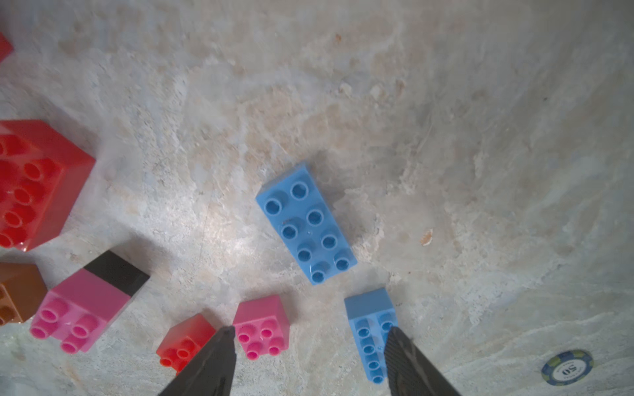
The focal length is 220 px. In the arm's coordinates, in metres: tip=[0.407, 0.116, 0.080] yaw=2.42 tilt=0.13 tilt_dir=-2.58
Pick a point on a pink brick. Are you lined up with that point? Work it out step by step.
Pink brick: pixel (261, 320)
Going straight down, the gripper lands at: (306, 274)
Error right in the image ≈ -0.031 m
Error up in the image ≈ -0.038 m
Image right, in the arm's axes = (cos(yaw), sin(yaw)) = (cos(2.42), sin(2.42)) = (-0.751, 0.661)
Image up, in the arm's axes = (-sin(yaw), cos(yaw)) = (-0.661, -0.751)
Move = error right * image right + error up * image up = -0.031 * (-0.751, 0.661) + (-0.038) * (-0.661, -0.751) = (0.048, 0.008) m
Target = tip + move = (0.407, 0.116) + (0.048, 0.008) = (0.455, 0.124) m
Length of the move = sqrt(0.048^2 + 0.008^2) = 0.049 m
Lined up (within 0.02 m)? 0.049 >= 0.02, so no
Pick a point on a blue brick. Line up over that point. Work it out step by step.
Blue brick: pixel (289, 198)
Going straight down, the gripper lands at: (306, 274)
Error right in the image ≈ -0.008 m
Error up in the image ≈ 0.044 m
Image right, in the arm's axes = (cos(yaw), sin(yaw)) = (cos(2.42), sin(2.42)) = (-0.751, 0.661)
Image up, in the arm's axes = (-sin(yaw), cos(yaw)) = (-0.661, -0.751)
Move = error right * image right + error up * image up = -0.008 * (-0.751, 0.661) + 0.044 * (-0.661, -0.751) = (-0.023, -0.038) m
Target = tip + move = (0.407, 0.116) + (-0.023, -0.038) = (0.384, 0.078) m
Length of the move = sqrt((-0.023)^2 + (-0.038)^2) = 0.044 m
Lined up to begin with (within 0.02 m)? 0.044 >= 0.02, so no
